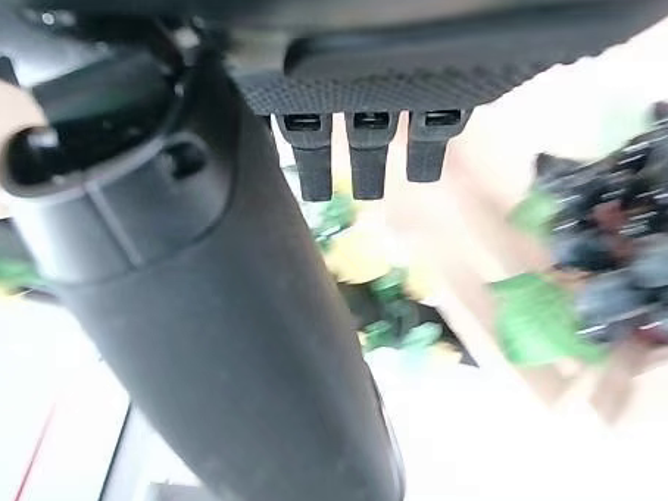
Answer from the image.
Of the spot at 30,35 and the spot at 380,442, the camera is closer to the spot at 30,35.
Looking through the camera, the spot at 340,488 is about 0.081 m away.
From the viewpoint of this photo, the spot at 236,385 is 0.064 m away.
